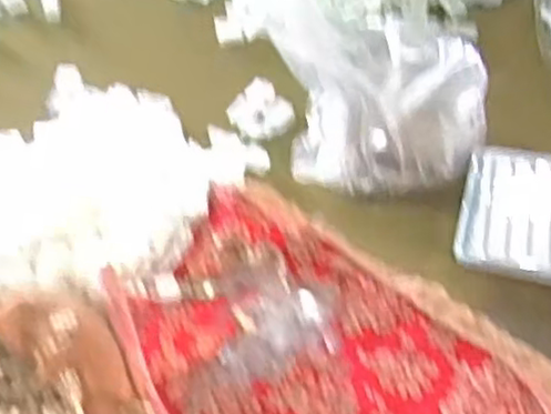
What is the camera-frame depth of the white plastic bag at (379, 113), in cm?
62.9
